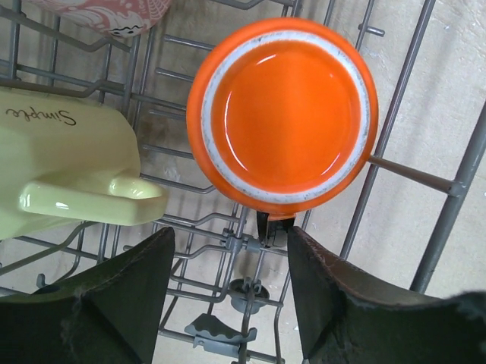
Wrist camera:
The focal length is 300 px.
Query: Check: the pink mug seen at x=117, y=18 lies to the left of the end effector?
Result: Yes
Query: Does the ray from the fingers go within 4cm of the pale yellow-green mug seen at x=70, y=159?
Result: No
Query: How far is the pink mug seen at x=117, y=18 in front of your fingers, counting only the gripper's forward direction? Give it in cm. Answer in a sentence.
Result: The along-axis distance from the fingertips to the pink mug seen at x=117, y=18 works out to 11cm.
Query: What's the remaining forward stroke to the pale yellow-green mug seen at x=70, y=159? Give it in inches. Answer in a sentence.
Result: In the pointing direction, the distance still to close between the jaws and the pale yellow-green mug seen at x=70, y=159 is 1in.
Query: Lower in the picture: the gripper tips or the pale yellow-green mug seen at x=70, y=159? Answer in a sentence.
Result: The gripper tips are lower in the picture.
